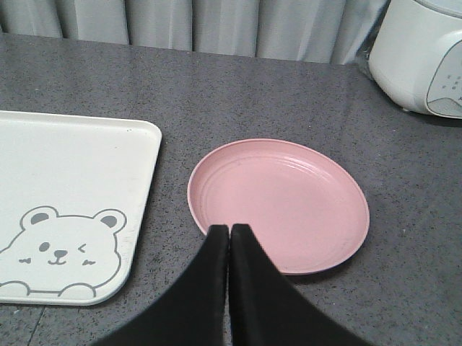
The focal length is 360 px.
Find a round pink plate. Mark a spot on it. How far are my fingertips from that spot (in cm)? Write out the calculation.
Where the fingertips would meet: pixel (229, 252), depth ≈ 12.0 cm
Round pink plate: pixel (304, 207), depth ≈ 40.7 cm
Forward = object depth - fingertip depth = 40.7 - 12.0 = 28.7 cm
Right of the fingertips ≈ 8.5 cm
Down from the fingertips ≈ 2.0 cm
Distance = √(forward² + right² + down²) = √(28.7² + 8.5² + 2.0²) = 30.0 cm
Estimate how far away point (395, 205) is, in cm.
43.7
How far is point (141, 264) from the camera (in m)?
0.34
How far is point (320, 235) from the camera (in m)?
0.38
